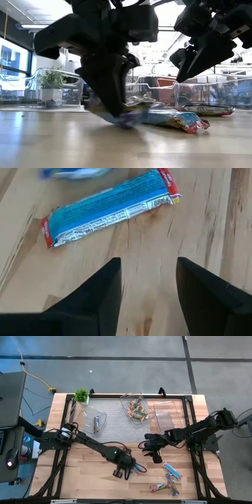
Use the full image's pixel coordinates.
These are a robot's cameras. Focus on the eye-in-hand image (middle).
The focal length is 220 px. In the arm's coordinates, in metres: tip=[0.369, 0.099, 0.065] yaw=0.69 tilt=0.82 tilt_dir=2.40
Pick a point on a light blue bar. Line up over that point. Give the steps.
Light blue bar: pixel (110, 206)
Spot straight below the gripper: (153, 291)
Error right in the image: about -0.033 m
Error up in the image: about 0.067 m
Image right, in the arm's axes = (cos(yaw), sin(yaw)) = (cos(0.69), sin(0.69)) = (0.771, 0.637)
Image up, in the arm's axes = (-sin(yaw), cos(yaw)) = (-0.637, 0.771)
Move = error right * image right + error up * image up = -0.033 * (0.771, 0.637) + 0.067 * (-0.637, 0.771) = (-0.068, 0.031) m
New position = tip + move = (0.369, 0.099) + (-0.068, 0.031) = (0.301, 0.130) m
Distance to move = sqrt((-0.068)^2 + 0.031^2) = 0.075 m
Lined up before moving (within 0.02 m)? 0.075 >= 0.02, so no
